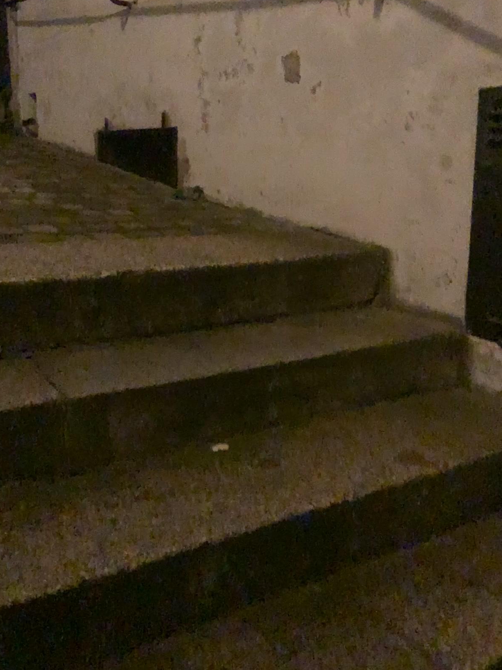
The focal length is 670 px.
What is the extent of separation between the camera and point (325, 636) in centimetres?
113

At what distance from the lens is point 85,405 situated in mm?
1279

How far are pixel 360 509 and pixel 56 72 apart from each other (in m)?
3.34

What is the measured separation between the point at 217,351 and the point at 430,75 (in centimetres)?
91

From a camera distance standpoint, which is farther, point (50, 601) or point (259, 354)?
point (259, 354)

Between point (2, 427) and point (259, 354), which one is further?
point (259, 354)

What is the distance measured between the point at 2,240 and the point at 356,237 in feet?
3.32

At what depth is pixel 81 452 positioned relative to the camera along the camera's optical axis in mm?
1296

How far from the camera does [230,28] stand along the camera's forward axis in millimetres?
2419

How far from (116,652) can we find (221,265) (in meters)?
0.92

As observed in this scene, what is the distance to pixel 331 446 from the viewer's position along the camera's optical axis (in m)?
1.46

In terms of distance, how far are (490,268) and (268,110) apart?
1.03 m

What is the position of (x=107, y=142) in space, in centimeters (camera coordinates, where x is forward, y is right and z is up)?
(331, -71, 96)

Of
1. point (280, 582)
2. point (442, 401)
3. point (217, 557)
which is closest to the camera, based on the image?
point (217, 557)

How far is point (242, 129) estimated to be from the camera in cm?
243

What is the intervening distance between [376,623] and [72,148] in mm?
3229

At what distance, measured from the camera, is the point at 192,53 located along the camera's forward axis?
2.64 metres

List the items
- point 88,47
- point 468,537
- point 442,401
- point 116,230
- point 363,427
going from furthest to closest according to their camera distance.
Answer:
1. point 88,47
2. point 116,230
3. point 442,401
4. point 363,427
5. point 468,537

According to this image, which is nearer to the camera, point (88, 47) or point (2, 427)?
point (2, 427)

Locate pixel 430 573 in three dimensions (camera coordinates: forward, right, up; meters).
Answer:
(1.30, 0.34, -0.46)

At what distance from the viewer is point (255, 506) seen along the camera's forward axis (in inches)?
47.8

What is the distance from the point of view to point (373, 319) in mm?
1836

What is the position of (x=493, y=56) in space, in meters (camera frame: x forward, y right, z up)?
(1.57, 0.57, 0.66)
